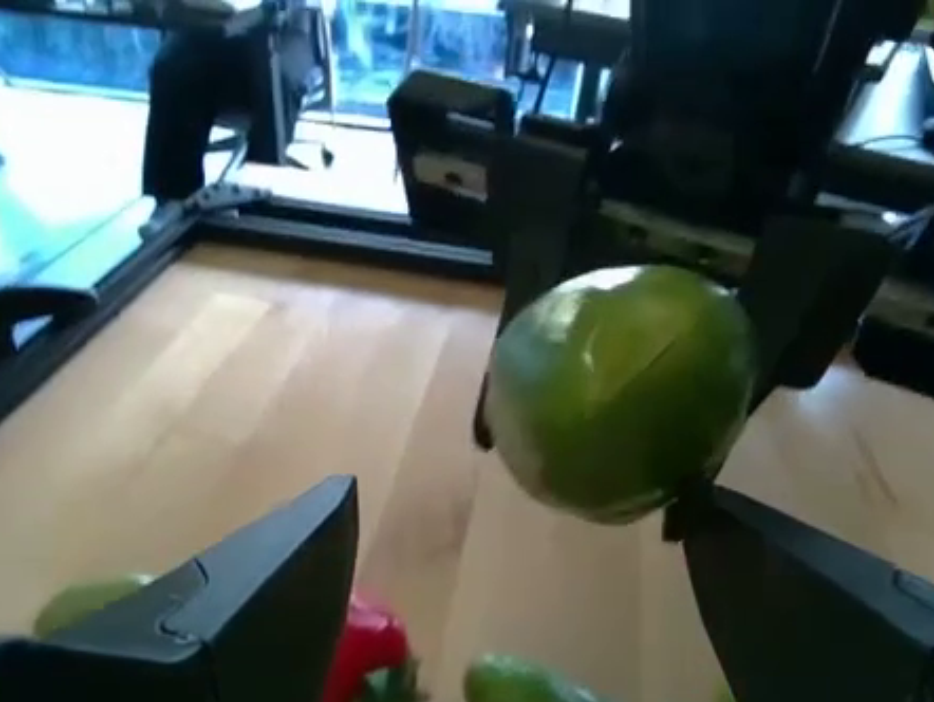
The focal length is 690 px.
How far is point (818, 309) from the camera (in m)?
0.170
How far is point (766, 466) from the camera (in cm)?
42.8
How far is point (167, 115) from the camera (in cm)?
228.9
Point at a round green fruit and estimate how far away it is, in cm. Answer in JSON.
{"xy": [620, 390], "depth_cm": 9.4}
